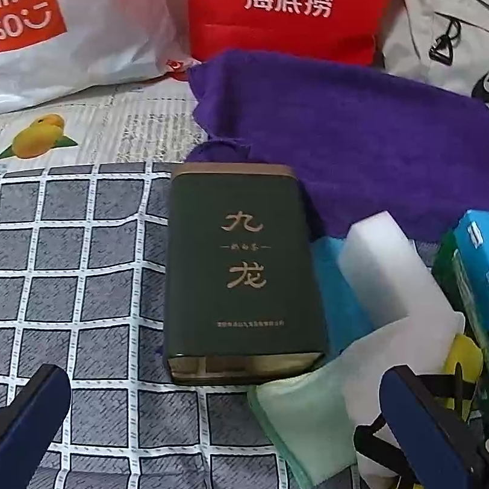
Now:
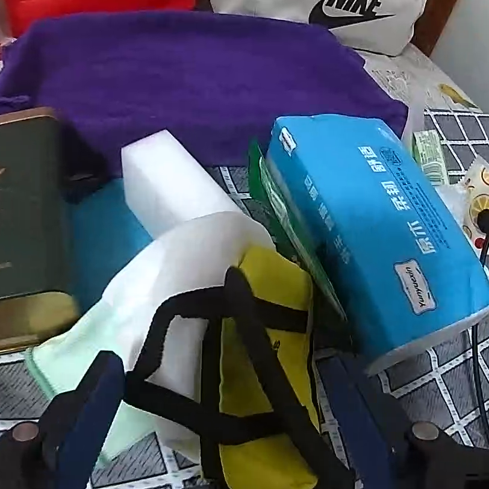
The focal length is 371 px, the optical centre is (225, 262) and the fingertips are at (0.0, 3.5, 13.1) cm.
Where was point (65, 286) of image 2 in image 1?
[324, 350]
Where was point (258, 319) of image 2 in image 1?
[462, 397]
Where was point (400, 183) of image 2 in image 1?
out of view
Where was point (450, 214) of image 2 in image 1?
out of view
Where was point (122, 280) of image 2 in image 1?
[357, 348]
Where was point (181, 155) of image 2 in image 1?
[404, 241]
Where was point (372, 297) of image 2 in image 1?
out of view
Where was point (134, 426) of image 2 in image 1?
[340, 461]
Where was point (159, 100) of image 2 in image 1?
[353, 163]
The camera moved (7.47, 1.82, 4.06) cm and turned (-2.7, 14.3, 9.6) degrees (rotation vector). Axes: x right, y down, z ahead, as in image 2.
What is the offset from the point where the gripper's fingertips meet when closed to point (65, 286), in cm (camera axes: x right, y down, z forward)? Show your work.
Same point in image 1: (324, 350)
Lens distortion: too large to triangulate
Depth by eye ~ 13.9 cm
Right of the camera ~ -6.4 cm
Down from the camera ~ 1.0 cm
From the fingertips = (right, down, depth) - fingertips = (-6.4, 1.0, 13.9) - (0.0, 3.5, 13.1) = (-6.4, -2.5, 0.8) cm
If I closed now, would that point be between the fingertips? no
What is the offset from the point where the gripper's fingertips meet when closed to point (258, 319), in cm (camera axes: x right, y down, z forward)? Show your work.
Same point in image 1: (462, 397)
Lens distortion: too large to triangulate
Depth by eye ~ 12.5 cm
Right of the camera = (x - centre x) * depth / focal length = (258 - 225) * 12.5 / 371 = 1.1 cm
Down from the camera = (y - centre y) * depth / focal length = (319 - 262) * 12.5 / 371 = 1.9 cm
From the fingertips = (right, down, depth) - fingertips = (1.1, 1.9, 12.5) - (0.0, 3.5, 13.1) = (1.1, -1.6, -0.6) cm
If I closed now, would that point be between the fingertips? maybe
